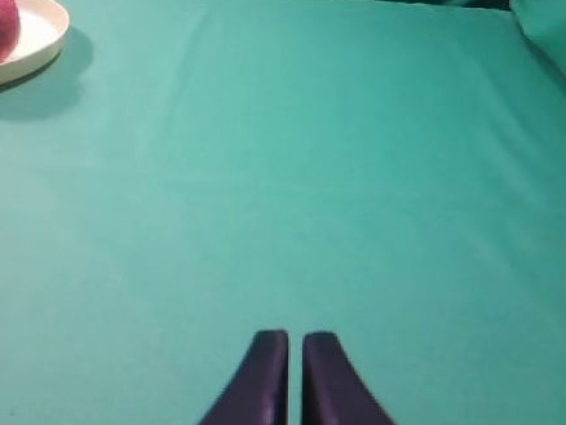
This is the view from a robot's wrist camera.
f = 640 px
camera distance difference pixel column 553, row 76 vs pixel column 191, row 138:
12 cm.
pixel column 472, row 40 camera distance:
57 cm.
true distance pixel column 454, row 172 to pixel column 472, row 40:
22 cm.
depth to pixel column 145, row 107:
43 cm.
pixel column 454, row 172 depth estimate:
40 cm.
